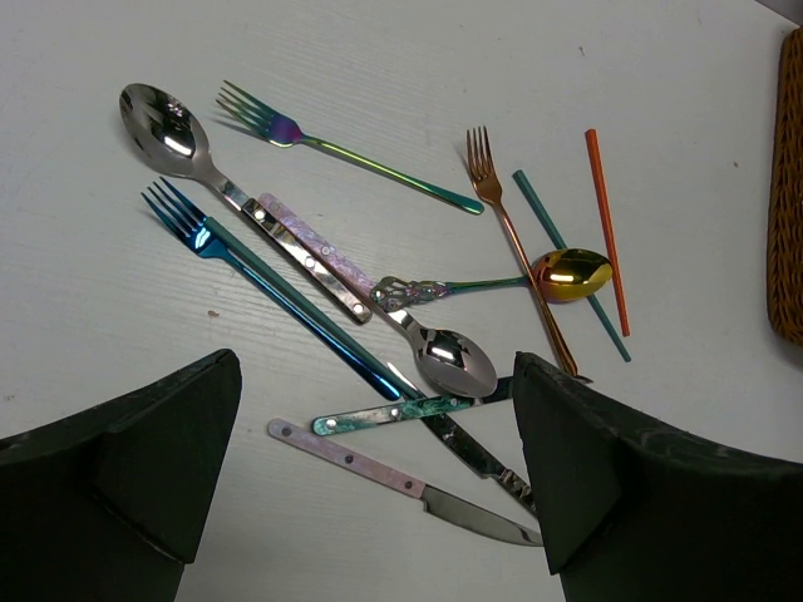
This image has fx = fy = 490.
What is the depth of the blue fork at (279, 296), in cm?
32.2
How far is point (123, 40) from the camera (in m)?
0.327
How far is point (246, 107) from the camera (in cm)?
34.5
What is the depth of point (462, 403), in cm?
35.9
